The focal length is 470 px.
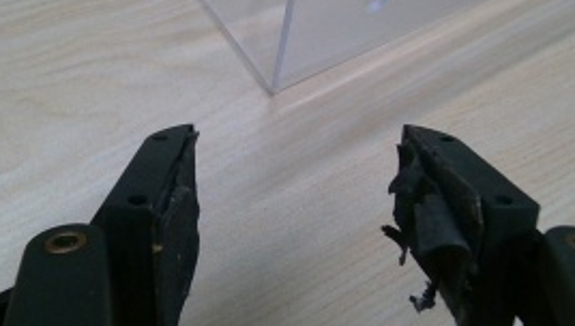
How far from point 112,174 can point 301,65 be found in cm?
7.4

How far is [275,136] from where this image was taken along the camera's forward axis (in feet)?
0.539

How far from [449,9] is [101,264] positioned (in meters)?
0.179

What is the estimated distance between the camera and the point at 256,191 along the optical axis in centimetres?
15.4

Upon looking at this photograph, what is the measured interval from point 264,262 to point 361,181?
0.044 m

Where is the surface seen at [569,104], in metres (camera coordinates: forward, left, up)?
(0.190, -0.112, 0.024)

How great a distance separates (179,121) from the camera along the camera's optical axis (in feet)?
0.530

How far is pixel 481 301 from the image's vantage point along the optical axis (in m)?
0.077

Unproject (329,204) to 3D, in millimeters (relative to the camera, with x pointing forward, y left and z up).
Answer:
(155, -13, -14)

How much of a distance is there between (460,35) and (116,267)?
0.579 feet

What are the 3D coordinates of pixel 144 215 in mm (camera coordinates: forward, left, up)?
(69, 21, -8)

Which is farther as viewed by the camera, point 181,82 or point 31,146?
point 181,82

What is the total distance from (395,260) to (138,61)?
0.377 feet

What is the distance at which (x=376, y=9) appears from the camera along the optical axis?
157 mm

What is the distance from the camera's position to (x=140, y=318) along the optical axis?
2.88 inches

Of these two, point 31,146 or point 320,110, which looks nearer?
point 31,146

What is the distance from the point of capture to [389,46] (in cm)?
19.0

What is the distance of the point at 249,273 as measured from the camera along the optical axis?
0.141m

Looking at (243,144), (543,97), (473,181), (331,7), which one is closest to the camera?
(473,181)

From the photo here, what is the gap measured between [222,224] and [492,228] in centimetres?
9.0

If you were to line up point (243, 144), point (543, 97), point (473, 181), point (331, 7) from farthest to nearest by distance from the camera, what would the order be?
point (543, 97)
point (243, 144)
point (331, 7)
point (473, 181)

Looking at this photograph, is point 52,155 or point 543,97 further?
point 543,97

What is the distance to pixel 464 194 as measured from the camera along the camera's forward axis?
79 millimetres
